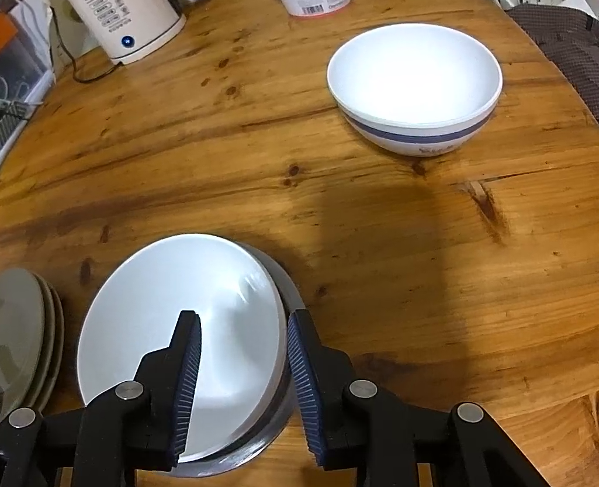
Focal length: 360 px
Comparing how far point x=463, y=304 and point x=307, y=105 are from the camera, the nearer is point x=463, y=304.
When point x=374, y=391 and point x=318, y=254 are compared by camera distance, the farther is point x=318, y=254.
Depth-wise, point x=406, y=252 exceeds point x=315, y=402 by thirteen centimetres.
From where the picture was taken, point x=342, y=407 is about eight centimetres away.
